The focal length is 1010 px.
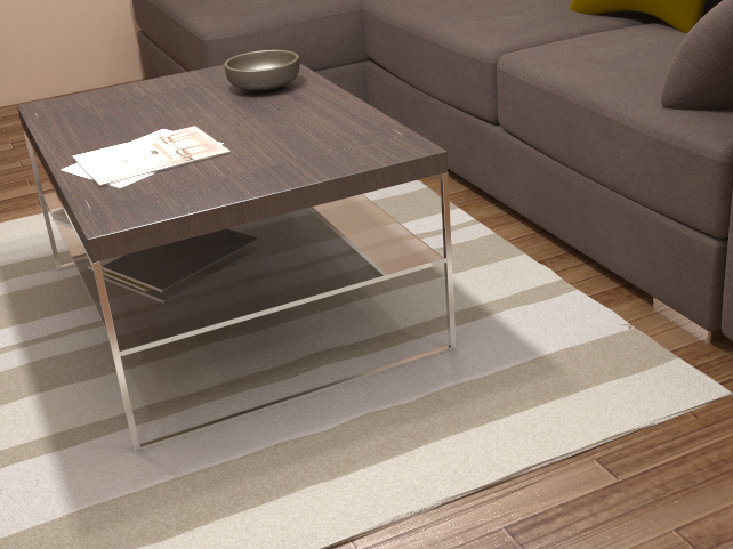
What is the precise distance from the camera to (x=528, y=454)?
2.24 m

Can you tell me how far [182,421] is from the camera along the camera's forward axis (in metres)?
2.46

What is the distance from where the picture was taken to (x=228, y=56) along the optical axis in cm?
382

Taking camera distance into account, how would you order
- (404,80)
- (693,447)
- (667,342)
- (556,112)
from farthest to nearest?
1. (404,80)
2. (556,112)
3. (667,342)
4. (693,447)

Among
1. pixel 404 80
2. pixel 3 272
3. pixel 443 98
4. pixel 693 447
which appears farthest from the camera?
pixel 404 80

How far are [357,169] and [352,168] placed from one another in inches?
0.6

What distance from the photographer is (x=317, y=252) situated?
8.61ft

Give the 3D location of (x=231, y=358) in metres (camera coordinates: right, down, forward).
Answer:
(-0.36, 0.22, 2.70)

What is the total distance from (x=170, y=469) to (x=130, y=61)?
131 inches

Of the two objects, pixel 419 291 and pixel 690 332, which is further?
pixel 419 291

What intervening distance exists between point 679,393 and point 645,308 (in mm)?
411

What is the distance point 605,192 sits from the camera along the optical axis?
9.14ft

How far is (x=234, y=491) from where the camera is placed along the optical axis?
7.25 ft

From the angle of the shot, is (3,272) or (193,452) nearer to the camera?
(193,452)

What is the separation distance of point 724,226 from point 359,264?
89 cm

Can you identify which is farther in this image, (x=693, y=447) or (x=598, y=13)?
(x=598, y=13)

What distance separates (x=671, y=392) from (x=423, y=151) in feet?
2.70

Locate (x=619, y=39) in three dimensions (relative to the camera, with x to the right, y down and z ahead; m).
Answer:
(0.78, -0.73, 3.12)

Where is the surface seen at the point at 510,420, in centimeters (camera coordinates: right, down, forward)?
(34, 34, 236)

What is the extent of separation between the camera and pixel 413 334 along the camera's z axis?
2.74 metres

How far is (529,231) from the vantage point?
3262mm

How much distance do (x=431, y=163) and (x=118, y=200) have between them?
0.73 meters

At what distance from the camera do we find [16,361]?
2.77m
